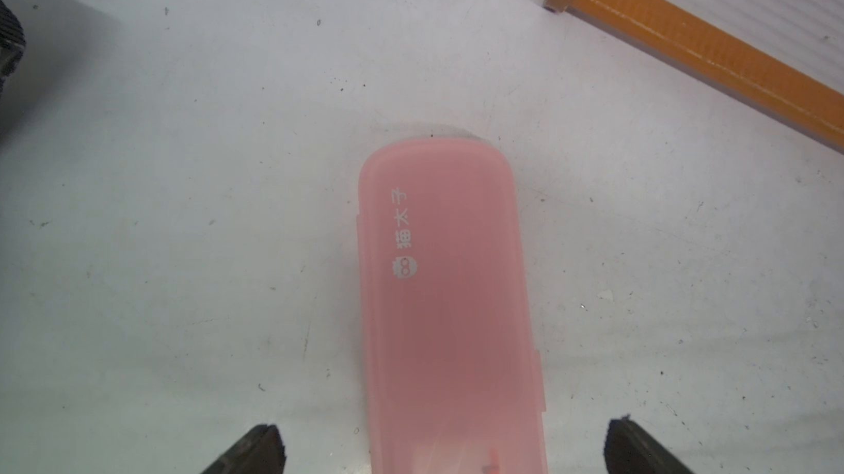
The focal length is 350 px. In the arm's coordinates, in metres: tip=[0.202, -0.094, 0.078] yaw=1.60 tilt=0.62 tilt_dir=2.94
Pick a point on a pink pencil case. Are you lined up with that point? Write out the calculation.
Pink pencil case: pixel (446, 331)
Spot straight below the gripper: (409, 379)
Error right in the image ≈ 0.017 m
Error up in the image ≈ 0.020 m
Image right, in the arm's axes = (cos(yaw), sin(yaw)) = (cos(1.60), sin(1.60)) = (-0.029, 1.000)
Image up, in the arm's axes = (-sin(yaw), cos(yaw)) = (-1.000, -0.029)
Move = error right * image right + error up * image up = 0.017 * (-0.029, 1.000) + 0.020 * (-1.000, -0.029) = (-0.020, 0.016) m
Target = tip + move = (0.202, -0.094) + (-0.020, 0.016) = (0.182, -0.078) m
Distance to move = sqrt((-0.020)^2 + 0.016^2) = 0.026 m
Lined up (within 0.02 m)? 0.026 >= 0.02, so no
